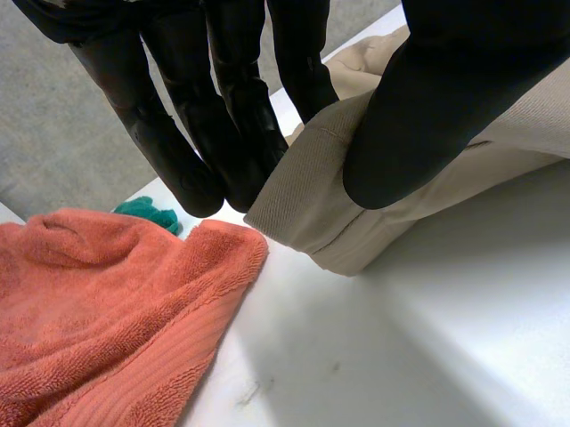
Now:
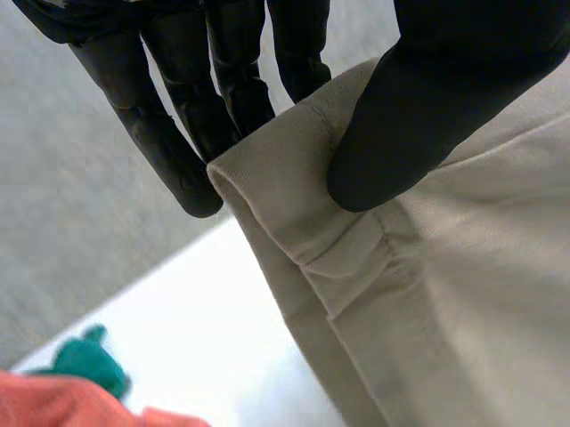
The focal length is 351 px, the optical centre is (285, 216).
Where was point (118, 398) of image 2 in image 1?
[174, 233]
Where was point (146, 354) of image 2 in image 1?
hidden
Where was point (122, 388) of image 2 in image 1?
[176, 227]
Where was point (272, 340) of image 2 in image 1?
hidden
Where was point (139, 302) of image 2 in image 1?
hidden
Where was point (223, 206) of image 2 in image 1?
hidden
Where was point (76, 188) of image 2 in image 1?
hidden
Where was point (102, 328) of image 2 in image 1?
[150, 197]
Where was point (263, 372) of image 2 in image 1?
hidden
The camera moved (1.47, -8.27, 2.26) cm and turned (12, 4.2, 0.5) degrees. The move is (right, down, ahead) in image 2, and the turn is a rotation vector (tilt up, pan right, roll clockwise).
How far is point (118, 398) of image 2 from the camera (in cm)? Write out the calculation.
Same point in image 1: (174, 233)
Lens distortion: small
With the camera's turn undone = (174, 233) rotated by (-12, -4.2, -0.5) degrees = (141, 311)
Parallax in y = 311 - 398 = -87 px
Pixels from centre = 311 - 216 = 95 px
Depth = (focal length * move down - pixels from centre * move ahead) / parallax = (351 * (-8.27) - 95 * 2.26) / (-87) = (-2902.77 - 214.7) / (-87) = -3117.47 / (-87) = 35.8 cm
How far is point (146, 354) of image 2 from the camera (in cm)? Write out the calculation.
Same point in image 1: hidden, so can't triangulate
Estimated depth: about 41.9 cm
